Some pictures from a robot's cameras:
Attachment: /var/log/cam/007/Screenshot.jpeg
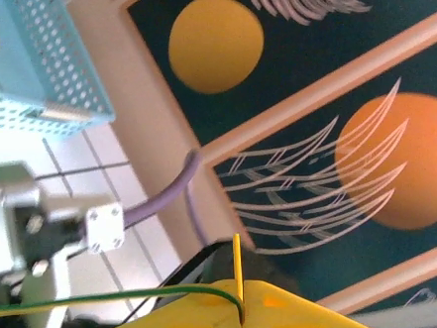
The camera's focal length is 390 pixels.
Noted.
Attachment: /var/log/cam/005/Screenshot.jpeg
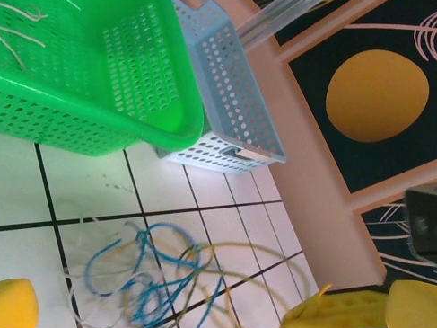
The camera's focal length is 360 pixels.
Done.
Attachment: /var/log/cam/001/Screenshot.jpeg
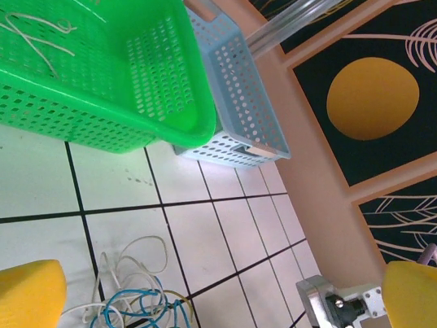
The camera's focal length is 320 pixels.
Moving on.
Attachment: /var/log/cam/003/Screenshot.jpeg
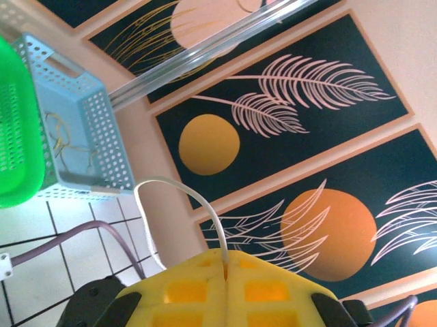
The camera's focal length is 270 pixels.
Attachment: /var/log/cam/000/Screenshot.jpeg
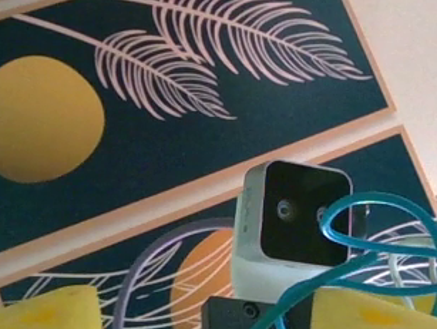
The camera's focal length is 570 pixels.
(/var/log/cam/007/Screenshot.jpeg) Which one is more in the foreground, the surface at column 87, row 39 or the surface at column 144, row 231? The surface at column 144, row 231
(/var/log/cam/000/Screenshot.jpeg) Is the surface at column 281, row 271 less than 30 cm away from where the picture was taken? Yes
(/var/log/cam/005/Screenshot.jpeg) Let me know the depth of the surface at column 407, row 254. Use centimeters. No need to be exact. 64 cm
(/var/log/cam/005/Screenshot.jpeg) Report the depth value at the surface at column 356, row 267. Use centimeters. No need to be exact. 68 cm
